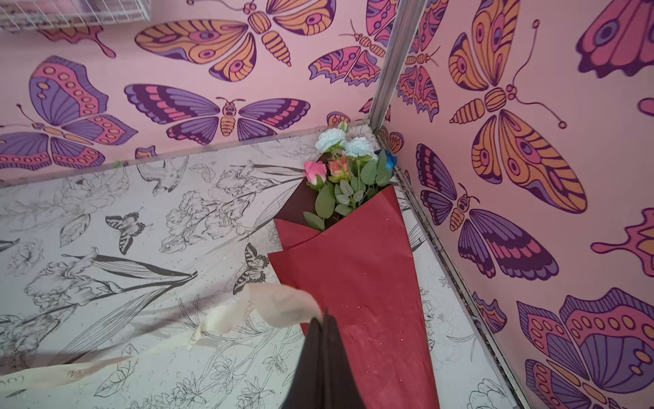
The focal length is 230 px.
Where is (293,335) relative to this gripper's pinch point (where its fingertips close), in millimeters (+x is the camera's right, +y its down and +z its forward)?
(-46, 165, 293)

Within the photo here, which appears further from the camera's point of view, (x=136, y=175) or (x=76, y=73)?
(x=136, y=175)

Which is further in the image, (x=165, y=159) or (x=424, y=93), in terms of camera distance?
(x=165, y=159)

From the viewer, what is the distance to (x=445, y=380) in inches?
14.60

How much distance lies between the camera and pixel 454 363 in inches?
15.07

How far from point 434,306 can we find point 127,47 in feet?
2.266

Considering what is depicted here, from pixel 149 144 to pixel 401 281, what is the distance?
2.025 feet

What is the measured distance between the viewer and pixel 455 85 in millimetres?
413

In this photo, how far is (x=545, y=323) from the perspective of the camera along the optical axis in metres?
0.348

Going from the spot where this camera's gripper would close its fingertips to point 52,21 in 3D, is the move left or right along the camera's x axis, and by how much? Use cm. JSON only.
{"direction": "left", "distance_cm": 25.4}

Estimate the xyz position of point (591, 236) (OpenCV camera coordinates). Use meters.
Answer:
(0.325, 0.042, 0.276)

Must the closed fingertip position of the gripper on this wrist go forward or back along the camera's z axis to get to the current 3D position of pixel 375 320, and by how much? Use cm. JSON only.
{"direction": "forward", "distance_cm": 26.6}

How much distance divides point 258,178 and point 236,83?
194mm

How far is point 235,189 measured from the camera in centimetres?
51.7

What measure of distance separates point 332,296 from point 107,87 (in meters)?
0.544

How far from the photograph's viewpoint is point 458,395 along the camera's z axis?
36.3cm

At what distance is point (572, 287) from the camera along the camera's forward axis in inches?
11.99

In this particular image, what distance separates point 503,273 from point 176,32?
687 mm

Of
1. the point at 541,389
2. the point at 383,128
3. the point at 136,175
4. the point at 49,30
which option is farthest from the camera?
the point at 383,128

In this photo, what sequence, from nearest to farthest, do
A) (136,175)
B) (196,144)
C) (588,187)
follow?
(588,187) → (136,175) → (196,144)

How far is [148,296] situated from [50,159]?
39.0cm

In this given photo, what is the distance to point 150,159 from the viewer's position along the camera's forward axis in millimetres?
548

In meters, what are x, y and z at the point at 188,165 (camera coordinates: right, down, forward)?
(-0.309, -0.073, 0.539)

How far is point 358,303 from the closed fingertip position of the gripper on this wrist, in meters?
0.306

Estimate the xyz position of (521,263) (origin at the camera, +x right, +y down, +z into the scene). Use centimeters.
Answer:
(31.8, 9.6, 36.4)

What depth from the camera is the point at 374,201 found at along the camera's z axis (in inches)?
17.82
